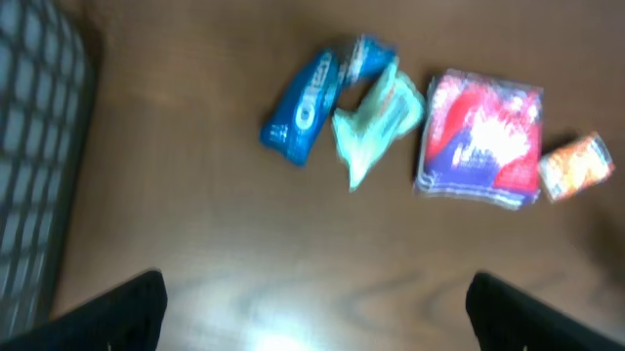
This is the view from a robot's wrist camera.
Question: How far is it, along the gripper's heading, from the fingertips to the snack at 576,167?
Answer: Looks like 275 mm.

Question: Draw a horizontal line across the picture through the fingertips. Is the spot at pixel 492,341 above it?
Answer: No.

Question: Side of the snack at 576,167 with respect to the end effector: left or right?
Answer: It's right for the snack at 576,167.

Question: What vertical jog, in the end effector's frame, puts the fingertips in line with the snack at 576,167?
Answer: It's 85 mm down in the gripper's frame.

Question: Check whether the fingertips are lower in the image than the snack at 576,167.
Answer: Yes.

